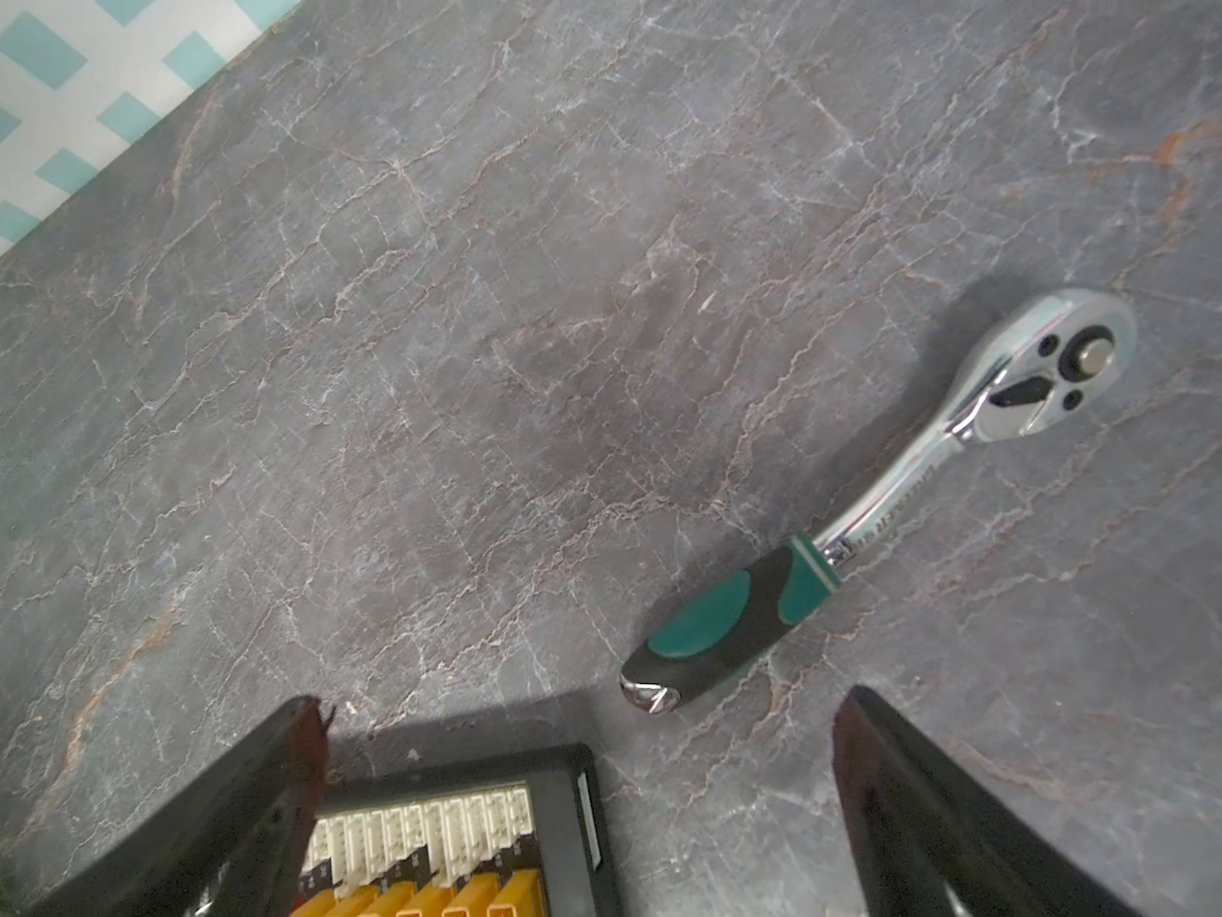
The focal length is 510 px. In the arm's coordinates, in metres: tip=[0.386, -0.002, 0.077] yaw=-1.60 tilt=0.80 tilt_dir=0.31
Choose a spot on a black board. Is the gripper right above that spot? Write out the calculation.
Black board: at (454, 843)
Where the gripper would land: (637, 694)
Gap right in the image ≈ -0.054 m
Gap up in the image ≈ -0.040 m
Image right, in the arm's axes = (cos(yaw), sin(yaw)) = (cos(-1.60), sin(-1.60)) = (-0.029, -1.000)
Image up, in the arm's axes = (-sin(yaw), cos(yaw)) = (1.000, -0.029)
Move = gap right × image right + gap up × image up = -0.054 × (-0.029, -1.000) + (-0.040) × (1.000, -0.029) = (-0.038, 0.055) m
New position = tip + move = (0.386, -0.002) + (-0.038, 0.055) = (0.348, 0.053) m
Distance to move = √((-0.038)² + 0.055²) = 0.067 m
Lined up (within 0.02 m)? 0.067 ≥ 0.02, so no
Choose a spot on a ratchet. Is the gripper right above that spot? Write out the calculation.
Ratchet: at (874, 507)
Where the gripper would land: (637, 694)
Gap right in the image ≈ 0.065 m
Gap up in the image ≈ 0.045 m
Image right, in the arm's axes = (cos(yaw), sin(yaw)) = (cos(-1.60), sin(-1.60)) = (-0.029, -1.000)
Image up, in the arm's axes = (-sin(yaw), cos(yaw)) = (1.000, -0.029)
Move = gap right × image right + gap up × image up = 0.065 × (-0.029, -1.000) + 0.045 × (1.000, -0.029) = (0.043, -0.066) m
New position = tip + move = (0.386, -0.002) + (0.043, -0.066) = (0.429, -0.068) m
Distance to move = √(0.043² + (-0.066)²) = 0.079 m
Lined up (within 0.02 m)? 0.079 ≥ 0.02, so no
